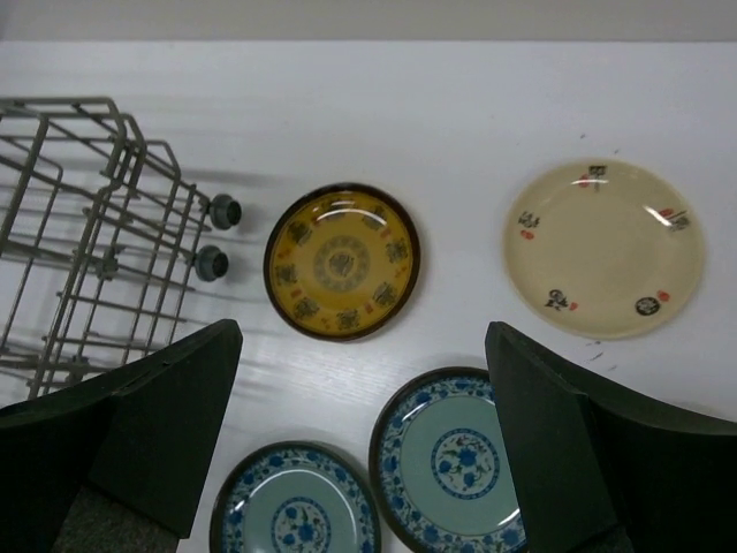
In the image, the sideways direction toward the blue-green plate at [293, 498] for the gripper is left.
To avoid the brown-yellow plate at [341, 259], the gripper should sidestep right.
